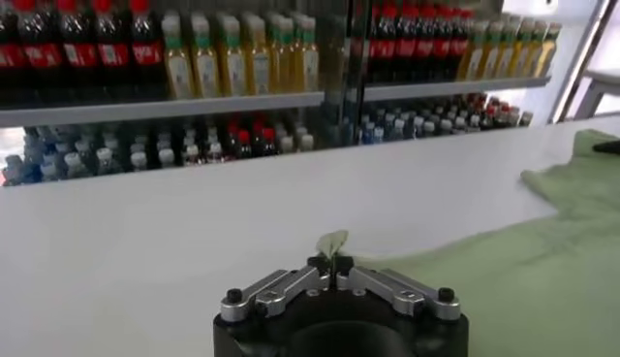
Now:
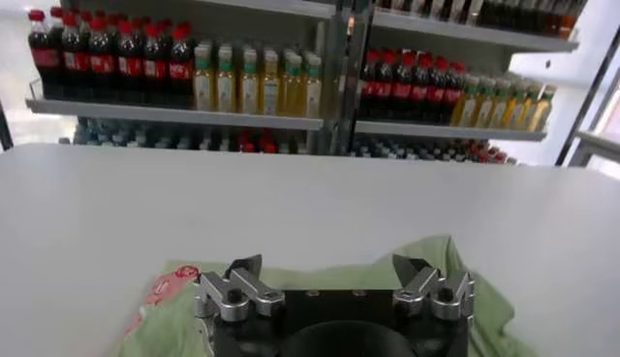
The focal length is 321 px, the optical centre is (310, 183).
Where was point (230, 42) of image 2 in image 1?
[200, 10]
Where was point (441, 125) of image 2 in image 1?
[447, 82]
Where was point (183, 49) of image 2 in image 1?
[147, 26]
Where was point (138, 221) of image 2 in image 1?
[194, 318]
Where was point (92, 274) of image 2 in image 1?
out of view
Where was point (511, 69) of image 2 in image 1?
[505, 10]
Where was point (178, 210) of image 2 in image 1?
[243, 278]
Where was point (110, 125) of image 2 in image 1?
[69, 130]
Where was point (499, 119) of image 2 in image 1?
[505, 68]
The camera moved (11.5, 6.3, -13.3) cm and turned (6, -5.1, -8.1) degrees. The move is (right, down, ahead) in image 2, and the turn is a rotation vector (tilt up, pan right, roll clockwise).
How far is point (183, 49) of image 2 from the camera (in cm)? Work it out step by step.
Match in image 1: (147, 26)
Lens distortion: small
Without the rotation = (147, 26) rotated by (-6, 5.1, 8.1) degrees = (207, 53)
Shift in x = 207 - 183 = 24 px
Pixels from centre = 207 - 310 = -103 px
Depth = (focal length * move right - pixels from centre * move ahead) / shift = (321 * 11.5 - (-103) * (-13.3)) / 24 = (3691.5 - 1369.9) / 24 = 2321.6 / 24 = 96.7 cm
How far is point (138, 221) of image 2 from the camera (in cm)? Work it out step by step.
Match in image 1: (194, 318)
Lens distortion: small
Without the rotation = (194, 318) rotated by (-6, 5.1, 8.1) degrees = (200, 338)
Shift in y = 338 - 221 = 117 px
Pixels from centre = 338 - 183 = 155 px
Depth = (focal length * move down - pixels from centre * move ahead) / shift = (321 * 6.3 - 155 * (-13.3)) / 117 = (2022.3 - (-2061.5)) / 117 = 4083.8 / 117 = 34.9 cm
